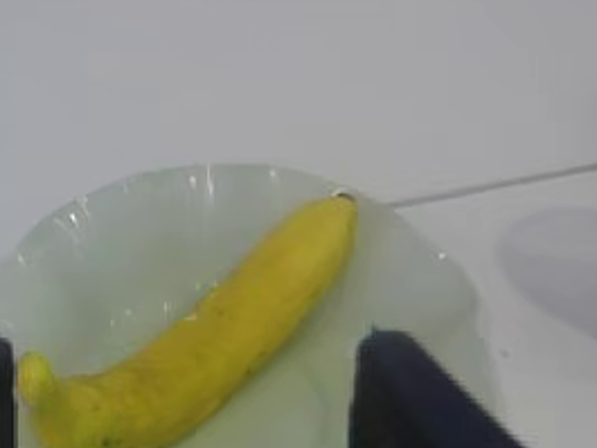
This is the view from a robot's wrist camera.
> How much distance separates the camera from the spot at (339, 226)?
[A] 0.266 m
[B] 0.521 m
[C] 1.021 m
[B]
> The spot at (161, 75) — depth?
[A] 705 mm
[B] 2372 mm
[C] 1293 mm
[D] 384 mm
[A]
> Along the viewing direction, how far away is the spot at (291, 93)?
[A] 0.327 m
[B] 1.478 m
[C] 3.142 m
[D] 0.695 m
[D]
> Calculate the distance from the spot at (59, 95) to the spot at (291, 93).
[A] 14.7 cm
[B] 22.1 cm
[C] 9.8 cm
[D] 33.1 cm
[A]
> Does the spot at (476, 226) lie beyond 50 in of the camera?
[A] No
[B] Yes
[A]
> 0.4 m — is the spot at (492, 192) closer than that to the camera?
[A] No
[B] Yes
[A]
